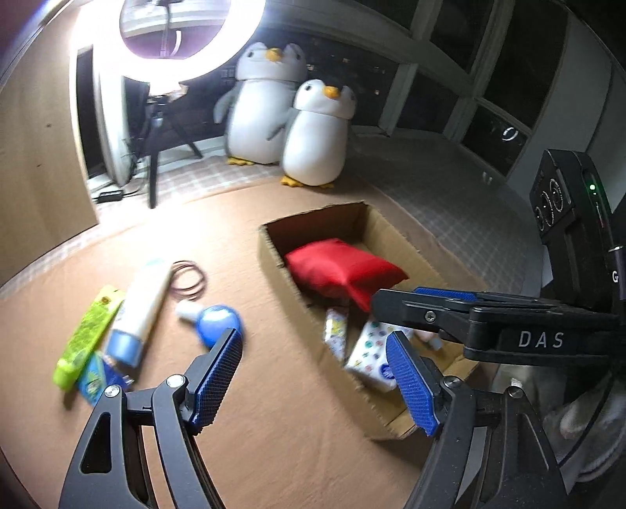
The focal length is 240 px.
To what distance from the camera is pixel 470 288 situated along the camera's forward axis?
1.208 feet

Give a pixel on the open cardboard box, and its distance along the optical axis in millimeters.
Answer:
(270, 251), 241 millimeters

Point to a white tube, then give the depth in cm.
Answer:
[139, 304], 21.4 cm

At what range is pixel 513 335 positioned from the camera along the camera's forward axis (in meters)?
0.068

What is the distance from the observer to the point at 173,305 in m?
0.250

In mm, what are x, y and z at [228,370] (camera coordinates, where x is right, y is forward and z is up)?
(-38, 97, -46)

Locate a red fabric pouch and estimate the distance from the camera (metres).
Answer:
(340, 268), 0.252 metres

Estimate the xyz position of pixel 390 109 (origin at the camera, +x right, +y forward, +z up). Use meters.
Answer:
(0.309, 0.792, 0.639)

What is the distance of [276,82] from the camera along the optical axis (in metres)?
0.354

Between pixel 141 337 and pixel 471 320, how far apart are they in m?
0.277

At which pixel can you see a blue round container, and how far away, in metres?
[217, 323], 0.236 metres

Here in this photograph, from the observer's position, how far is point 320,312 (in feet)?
0.919

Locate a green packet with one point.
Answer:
(88, 335)

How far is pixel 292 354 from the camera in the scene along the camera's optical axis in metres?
0.248

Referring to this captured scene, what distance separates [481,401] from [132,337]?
11.01 inches

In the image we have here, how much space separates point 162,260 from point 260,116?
1.032 ft

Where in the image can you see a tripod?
[172,39]

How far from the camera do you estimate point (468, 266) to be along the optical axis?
1.355 feet

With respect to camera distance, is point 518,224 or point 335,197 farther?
point 518,224

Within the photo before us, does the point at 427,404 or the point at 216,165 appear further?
the point at 216,165

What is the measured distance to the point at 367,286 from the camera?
0.247m

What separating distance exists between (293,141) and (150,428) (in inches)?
17.77

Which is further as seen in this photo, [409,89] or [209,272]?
[409,89]
